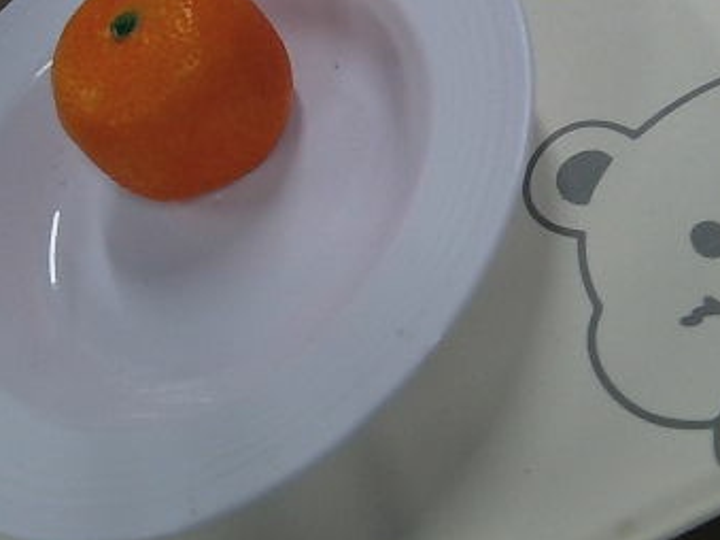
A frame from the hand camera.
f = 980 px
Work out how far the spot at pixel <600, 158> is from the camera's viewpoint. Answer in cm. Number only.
26.5
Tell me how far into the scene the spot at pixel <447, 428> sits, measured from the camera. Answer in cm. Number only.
25.1
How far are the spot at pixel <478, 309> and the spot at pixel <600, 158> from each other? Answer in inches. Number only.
2.1
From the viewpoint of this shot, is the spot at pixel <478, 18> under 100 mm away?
No
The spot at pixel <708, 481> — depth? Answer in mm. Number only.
220
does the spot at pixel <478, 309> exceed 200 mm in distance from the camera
Yes
